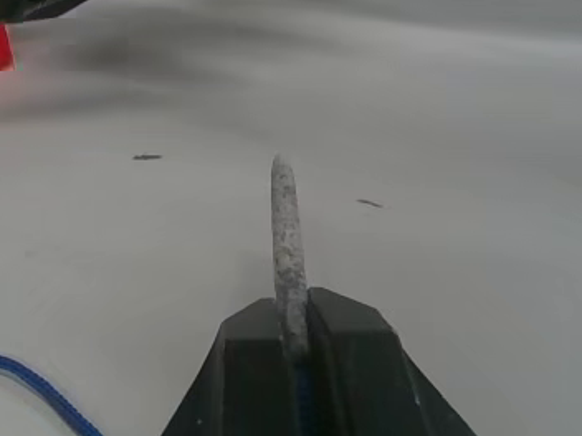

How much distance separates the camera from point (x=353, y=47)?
9.6 inches

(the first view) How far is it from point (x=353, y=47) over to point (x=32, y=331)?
6.4 inches

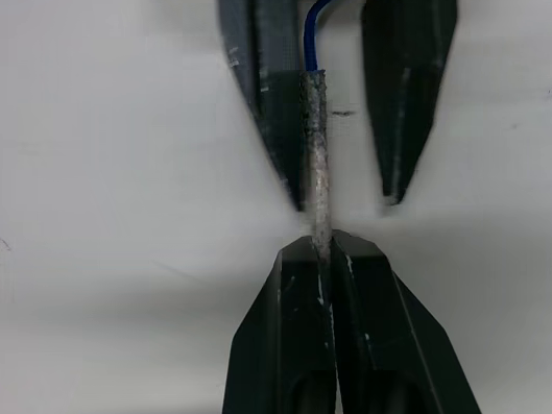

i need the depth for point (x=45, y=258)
4.0 inches

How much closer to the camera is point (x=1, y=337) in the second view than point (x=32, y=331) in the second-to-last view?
1.1 inches

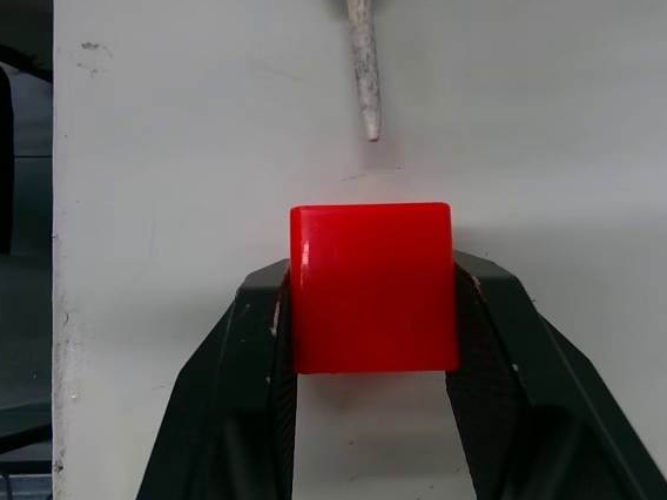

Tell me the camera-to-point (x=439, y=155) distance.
4.1 inches

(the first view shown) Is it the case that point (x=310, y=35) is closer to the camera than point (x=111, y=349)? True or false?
False

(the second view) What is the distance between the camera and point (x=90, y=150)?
4.3 inches

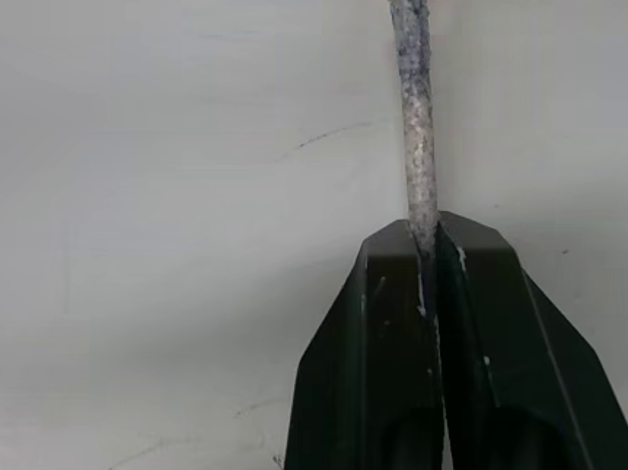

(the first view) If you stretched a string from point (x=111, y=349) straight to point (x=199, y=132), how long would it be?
3.4 inches

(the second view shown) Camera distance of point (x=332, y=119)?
4.0 inches

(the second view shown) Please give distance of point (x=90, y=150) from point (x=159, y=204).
1.0 inches

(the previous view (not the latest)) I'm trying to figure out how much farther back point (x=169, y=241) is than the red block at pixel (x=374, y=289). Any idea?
0.9 inches

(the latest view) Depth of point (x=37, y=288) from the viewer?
4.0 inches

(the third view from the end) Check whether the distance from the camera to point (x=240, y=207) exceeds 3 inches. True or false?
True

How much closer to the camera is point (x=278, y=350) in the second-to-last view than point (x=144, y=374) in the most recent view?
1.2 inches

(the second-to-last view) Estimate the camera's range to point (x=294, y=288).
3.2 inches

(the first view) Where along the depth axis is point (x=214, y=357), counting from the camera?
3.0 inches

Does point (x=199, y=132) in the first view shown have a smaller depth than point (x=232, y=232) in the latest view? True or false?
False

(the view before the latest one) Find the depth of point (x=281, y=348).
2.7 inches

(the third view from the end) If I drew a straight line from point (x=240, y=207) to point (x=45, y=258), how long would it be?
2.0 inches

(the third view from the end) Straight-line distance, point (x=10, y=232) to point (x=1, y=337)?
1.0 inches

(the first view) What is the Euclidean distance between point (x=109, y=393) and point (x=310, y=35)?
6.8 inches

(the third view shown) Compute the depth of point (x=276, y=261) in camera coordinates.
4.0 inches

